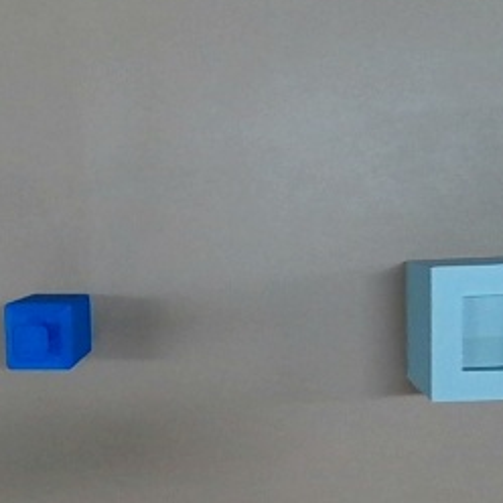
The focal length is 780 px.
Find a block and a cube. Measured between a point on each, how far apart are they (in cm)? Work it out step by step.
Block: pixel (47, 331), depth ≈ 52.6 cm
Cube: pixel (489, 331), depth ≈ 52.2 cm
Gap across the image ≈ 29.6 cm
Depth gap = 52.6 - 52.2 = 0.4 cm
Total distance = √(gap across the image² + depth gap²) = √(29.6² + 0.4²) = 29.6 cm
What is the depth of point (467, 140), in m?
0.569
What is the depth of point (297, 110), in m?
0.570
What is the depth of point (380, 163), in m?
0.574
